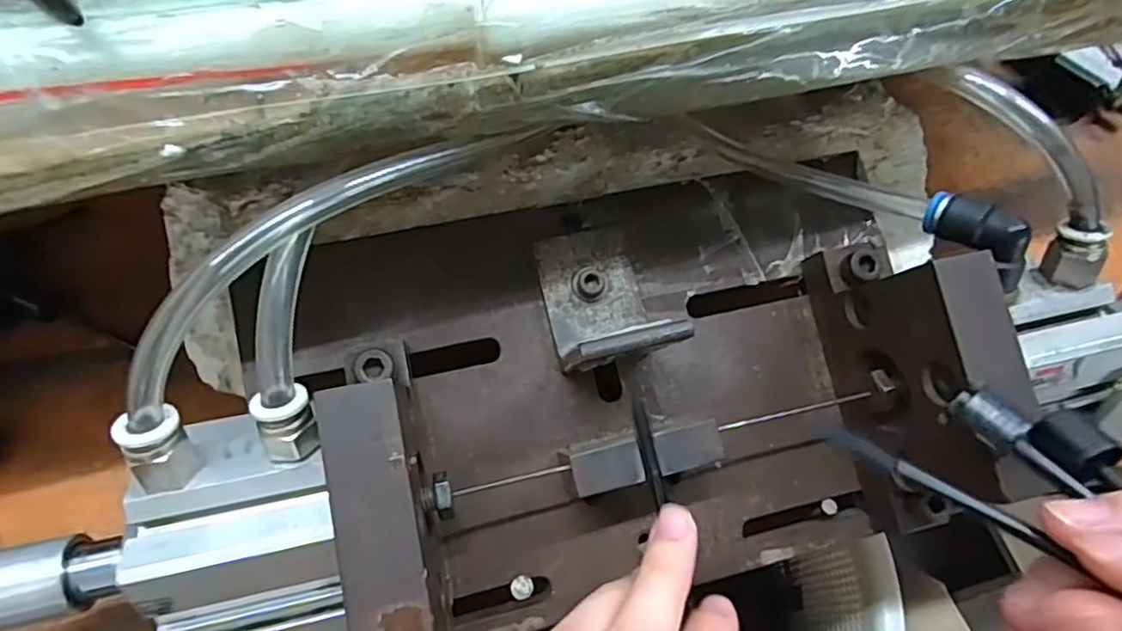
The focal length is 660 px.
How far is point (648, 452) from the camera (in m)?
0.208
